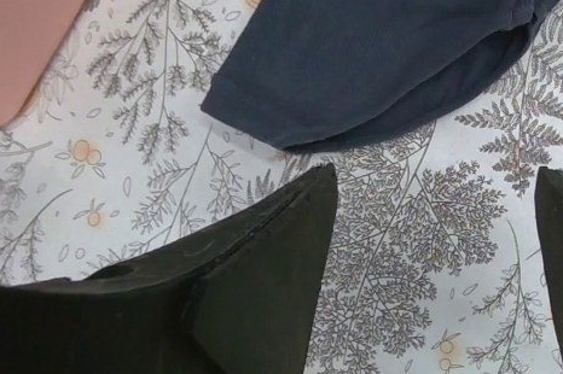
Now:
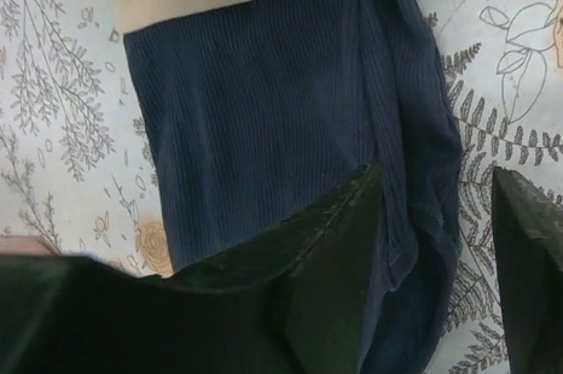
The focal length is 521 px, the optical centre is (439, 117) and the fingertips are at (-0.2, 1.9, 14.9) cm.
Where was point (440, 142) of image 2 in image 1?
out of view
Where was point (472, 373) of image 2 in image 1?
[472, 126]
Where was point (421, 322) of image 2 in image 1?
[473, 73]
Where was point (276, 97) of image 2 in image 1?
out of view
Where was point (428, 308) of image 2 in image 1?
[487, 68]
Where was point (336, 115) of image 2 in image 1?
out of view
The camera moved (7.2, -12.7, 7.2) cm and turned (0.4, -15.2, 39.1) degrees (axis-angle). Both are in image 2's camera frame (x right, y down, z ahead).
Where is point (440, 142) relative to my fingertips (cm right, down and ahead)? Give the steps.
In image 1: out of view, so can't triangulate
Estimated depth ≈ 18.2 cm
Right of the camera = (x - centre x) × depth / focal length = (440 - 439) × 18.2 / 521 = 0.0 cm
Down from the camera = (y - centre y) × depth / focal length = (142 - 117) × 18.2 / 521 = 0.9 cm
From the fingertips = (right, down, depth) - fingertips = (0.0, 0.9, 18.2) - (-0.2, 1.9, 14.9) = (0.2, -1.0, 3.3) cm
Would the fingertips close on that exact spot? no
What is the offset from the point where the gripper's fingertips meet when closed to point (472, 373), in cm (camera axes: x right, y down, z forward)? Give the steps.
In image 1: (472, 126)
Lens distortion: small
With the camera's turn undone = (472, 126) rotated by (-0.4, 15.2, -39.1) degrees = (605, 59)
Parallax in y = 59 - 373 = -314 px
Pixels from centre = 59 - 117 = -58 px
Depth = (focal length × move down - pixels from centre × move ahead) / parallax = (521 × (-12.7) - (-58) × 7.2) / (-314) = (-6616.7 - (-417.6)) / (-314) = -6199.1 / (-314) = 19.7 cm
Right of the camera = (x - centre x) × depth / focal length = (472 - 439) × 19.7 / 521 = 1.2 cm
Down from the camera = (y - centre y) × depth / focal length = (373 - 117) × 19.7 / 521 = 9.7 cm
From the fingertips = (right, down, depth) - fingertips = (1.2, 9.7, 19.7) - (-0.2, 1.9, 14.9) = (1.4, 7.8, 4.8) cm
Would the fingertips close on that exact spot? no
